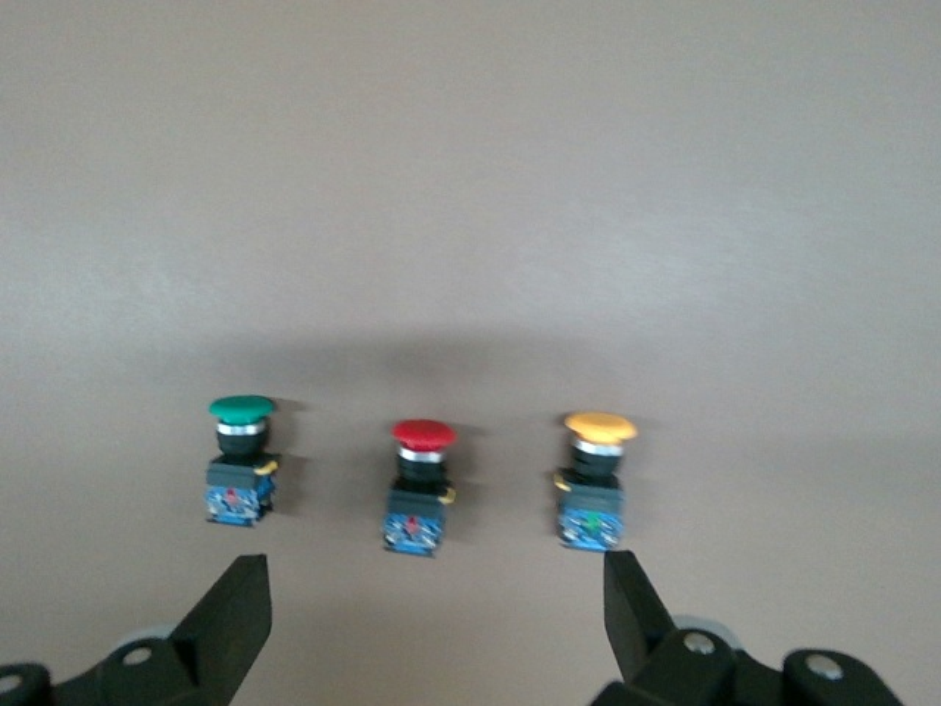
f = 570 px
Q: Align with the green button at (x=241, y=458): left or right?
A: Hmm, left.
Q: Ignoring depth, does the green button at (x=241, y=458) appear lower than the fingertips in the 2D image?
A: No.
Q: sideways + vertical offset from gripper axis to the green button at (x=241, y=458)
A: The gripper should go 13.4cm left and 2.8cm down.
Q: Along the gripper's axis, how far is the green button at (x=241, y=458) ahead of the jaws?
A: 19.3cm more.
